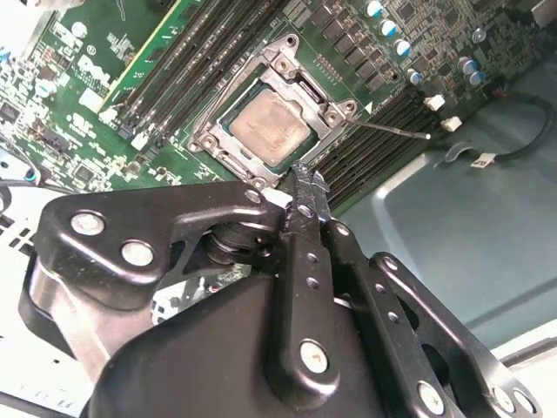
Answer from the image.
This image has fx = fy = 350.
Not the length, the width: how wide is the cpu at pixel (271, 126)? About 1.7 inches
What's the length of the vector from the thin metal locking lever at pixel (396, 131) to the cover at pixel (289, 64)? About 3.3 inches
